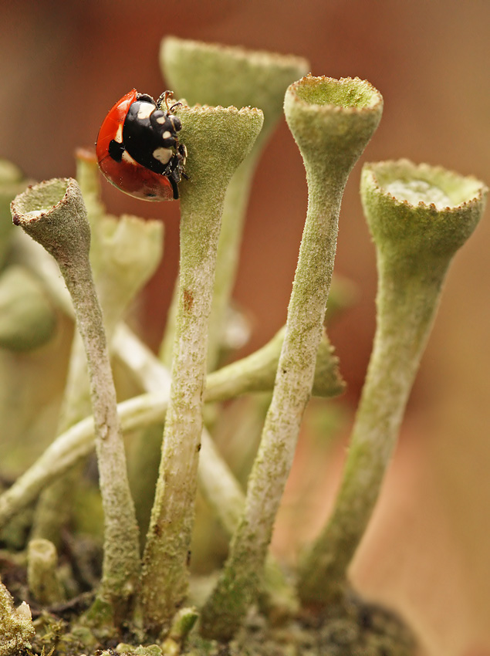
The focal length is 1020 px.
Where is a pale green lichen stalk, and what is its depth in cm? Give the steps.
Pixel: (329, 168)
Edges: (228, 635), (344, 79)
Apparent span = sqrt((344 - 228)^2 + (635 - 79)^2) = 568 px
Real span: about 2.7 cm
Depth = focal length * real span / apparent span = 1020 * 2.7 / 568 = 4.8 cm
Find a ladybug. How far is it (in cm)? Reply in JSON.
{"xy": [143, 147], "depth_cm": 4.8}
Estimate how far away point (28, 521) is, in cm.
6.4
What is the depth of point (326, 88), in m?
0.046
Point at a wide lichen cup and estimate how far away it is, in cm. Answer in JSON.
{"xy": [332, 120], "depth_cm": 4.4}
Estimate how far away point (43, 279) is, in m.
0.071
